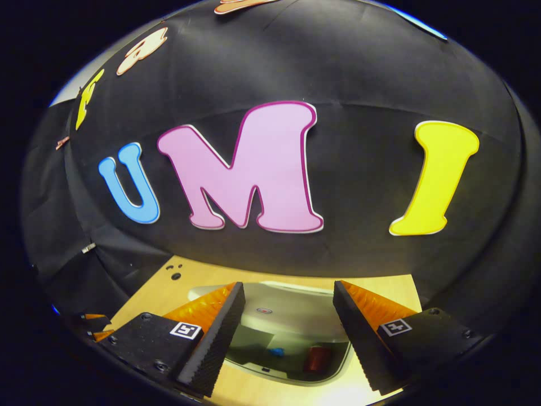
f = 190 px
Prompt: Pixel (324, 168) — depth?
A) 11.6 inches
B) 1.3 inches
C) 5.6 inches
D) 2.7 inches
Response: A

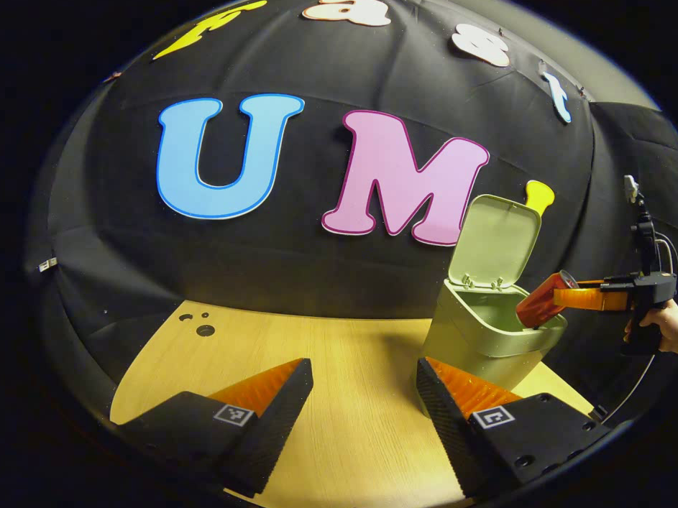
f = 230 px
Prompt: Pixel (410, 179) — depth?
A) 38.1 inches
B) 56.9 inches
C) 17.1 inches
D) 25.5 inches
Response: C

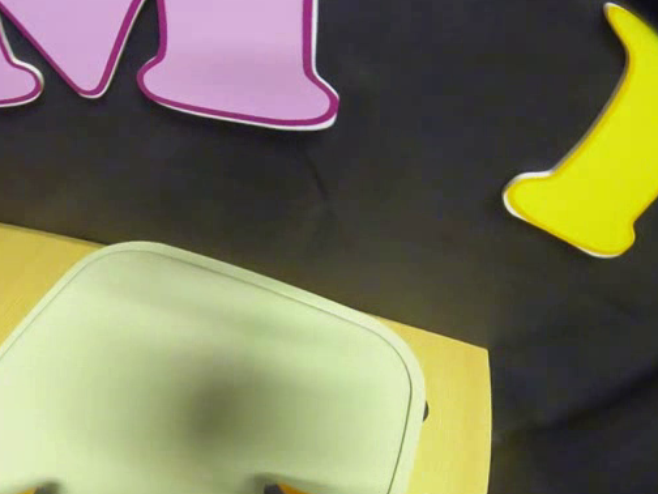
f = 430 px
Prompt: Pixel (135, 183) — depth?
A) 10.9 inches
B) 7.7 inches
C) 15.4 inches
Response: C

